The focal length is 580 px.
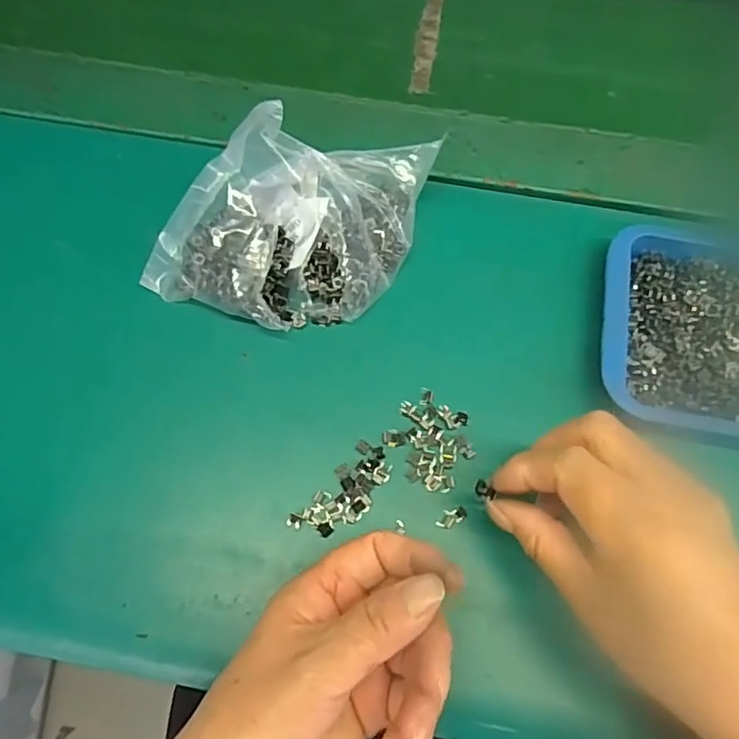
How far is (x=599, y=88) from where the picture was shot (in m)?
0.40

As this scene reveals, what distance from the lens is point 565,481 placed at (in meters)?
0.23

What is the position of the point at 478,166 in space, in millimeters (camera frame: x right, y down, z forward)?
(69, -129, 368)

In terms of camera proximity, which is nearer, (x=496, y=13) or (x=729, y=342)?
(x=729, y=342)

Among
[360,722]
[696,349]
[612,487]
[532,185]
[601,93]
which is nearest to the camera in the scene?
[612,487]

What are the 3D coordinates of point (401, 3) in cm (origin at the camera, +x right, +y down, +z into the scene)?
(2.4, -27.6, 43.8)

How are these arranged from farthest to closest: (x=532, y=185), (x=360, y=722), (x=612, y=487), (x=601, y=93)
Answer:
(x=601, y=93), (x=532, y=185), (x=360, y=722), (x=612, y=487)

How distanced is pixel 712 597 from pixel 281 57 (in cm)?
42.0

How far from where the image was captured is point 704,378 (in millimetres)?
310

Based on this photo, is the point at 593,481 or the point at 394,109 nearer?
the point at 593,481

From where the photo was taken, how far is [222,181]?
1.035 feet

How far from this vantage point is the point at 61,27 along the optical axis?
1.383 feet

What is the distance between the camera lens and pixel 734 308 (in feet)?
1.05

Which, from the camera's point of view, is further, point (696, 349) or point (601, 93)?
point (601, 93)

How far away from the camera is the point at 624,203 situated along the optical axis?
36.1 centimetres

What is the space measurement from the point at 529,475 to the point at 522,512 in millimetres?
19

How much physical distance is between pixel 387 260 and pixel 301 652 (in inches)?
8.43

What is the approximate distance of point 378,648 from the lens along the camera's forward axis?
21.5 cm

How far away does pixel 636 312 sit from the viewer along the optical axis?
1.064ft

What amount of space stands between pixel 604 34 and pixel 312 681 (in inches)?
17.56

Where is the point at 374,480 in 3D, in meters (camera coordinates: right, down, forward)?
(0.002, 0.057, 0.299)

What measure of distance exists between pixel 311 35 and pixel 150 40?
0.12m

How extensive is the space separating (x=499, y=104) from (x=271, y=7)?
195 millimetres
